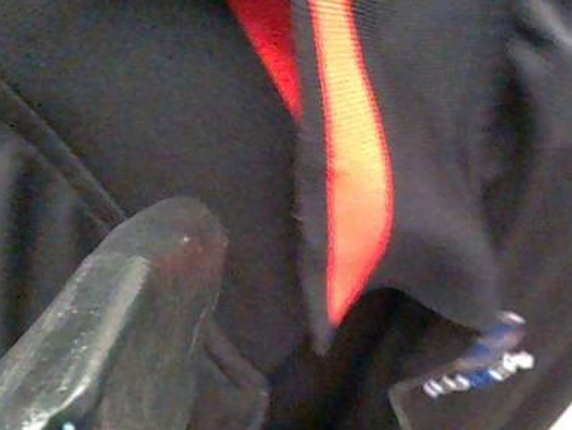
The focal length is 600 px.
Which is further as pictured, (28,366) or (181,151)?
(181,151)

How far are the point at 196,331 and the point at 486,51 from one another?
108 mm

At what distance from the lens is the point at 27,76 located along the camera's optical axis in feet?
0.409

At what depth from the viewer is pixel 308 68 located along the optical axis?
0.121 meters

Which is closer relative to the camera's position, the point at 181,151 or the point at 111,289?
the point at 111,289

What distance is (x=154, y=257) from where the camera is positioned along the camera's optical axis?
0.074 metres

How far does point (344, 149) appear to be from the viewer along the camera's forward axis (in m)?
0.131

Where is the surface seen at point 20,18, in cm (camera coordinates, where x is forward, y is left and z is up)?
(12.3, 5.2, 3.9)

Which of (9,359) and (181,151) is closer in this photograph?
(9,359)

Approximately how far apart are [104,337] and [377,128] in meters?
0.088

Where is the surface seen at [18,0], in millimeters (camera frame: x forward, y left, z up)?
(123, 53, 42)

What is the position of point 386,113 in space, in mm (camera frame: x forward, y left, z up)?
(135, -23, 23)

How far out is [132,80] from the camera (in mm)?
129

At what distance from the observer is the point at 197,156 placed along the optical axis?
0.137 metres

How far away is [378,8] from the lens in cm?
12.5

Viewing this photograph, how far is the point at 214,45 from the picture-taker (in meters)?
0.134

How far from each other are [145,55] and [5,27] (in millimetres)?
27

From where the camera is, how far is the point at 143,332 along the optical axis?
2.65 inches

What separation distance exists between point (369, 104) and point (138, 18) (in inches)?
2.05

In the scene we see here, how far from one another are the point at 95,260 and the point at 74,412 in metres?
0.021
